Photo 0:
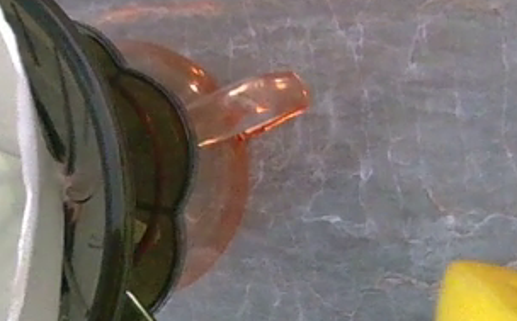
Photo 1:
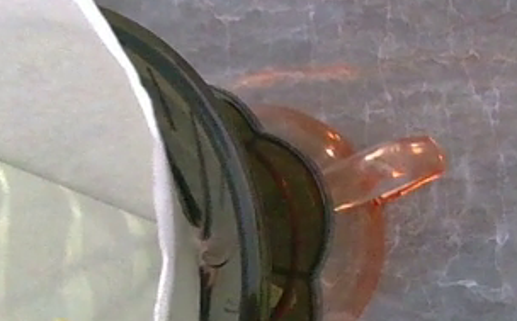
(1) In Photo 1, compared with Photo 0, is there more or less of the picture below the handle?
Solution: Less.
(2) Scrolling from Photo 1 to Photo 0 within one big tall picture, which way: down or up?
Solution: Down.
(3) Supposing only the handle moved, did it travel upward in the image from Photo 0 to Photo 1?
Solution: No.
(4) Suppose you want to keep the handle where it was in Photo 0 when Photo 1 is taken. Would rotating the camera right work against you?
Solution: No.
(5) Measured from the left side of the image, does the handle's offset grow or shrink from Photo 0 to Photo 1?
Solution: Grow.
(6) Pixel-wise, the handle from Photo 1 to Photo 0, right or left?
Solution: Left.
